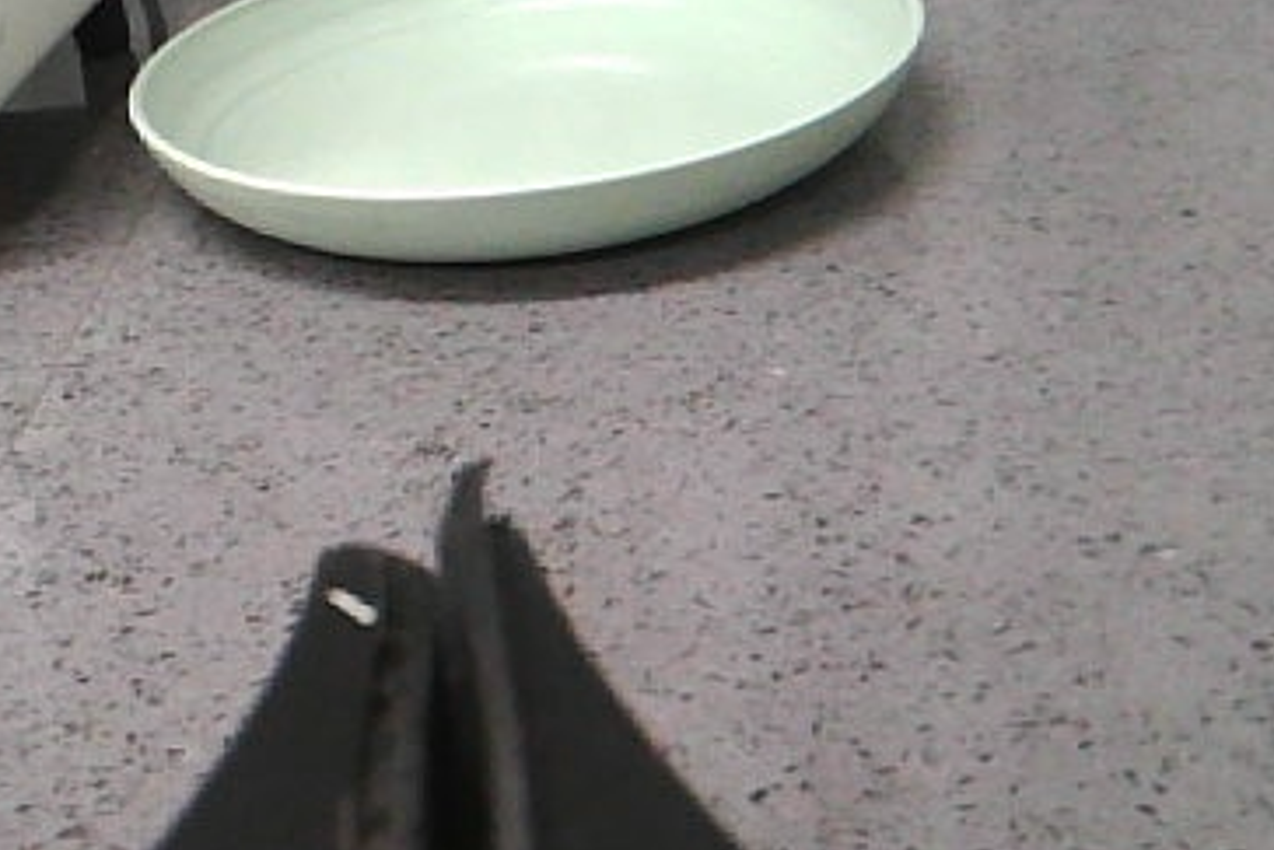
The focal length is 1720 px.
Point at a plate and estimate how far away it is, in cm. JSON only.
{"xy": [621, 82], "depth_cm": 46.1}
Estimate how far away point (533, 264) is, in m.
0.38
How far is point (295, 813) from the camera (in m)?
0.08
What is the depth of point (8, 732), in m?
0.26
